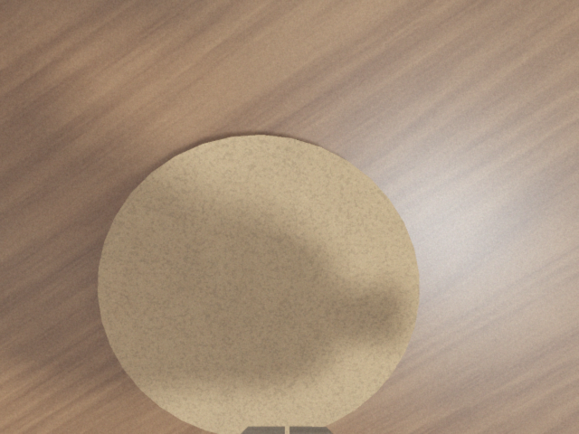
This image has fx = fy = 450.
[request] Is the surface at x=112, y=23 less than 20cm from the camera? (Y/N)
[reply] Y
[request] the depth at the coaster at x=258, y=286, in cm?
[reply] about 12.3cm
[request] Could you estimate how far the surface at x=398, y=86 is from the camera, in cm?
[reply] about 11.7cm
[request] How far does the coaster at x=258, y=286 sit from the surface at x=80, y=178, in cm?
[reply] about 5.5cm
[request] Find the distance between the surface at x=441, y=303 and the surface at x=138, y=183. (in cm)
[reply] about 9.0cm
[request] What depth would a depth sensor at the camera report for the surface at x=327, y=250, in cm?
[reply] about 12.1cm
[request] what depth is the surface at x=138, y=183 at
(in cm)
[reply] about 12.1cm
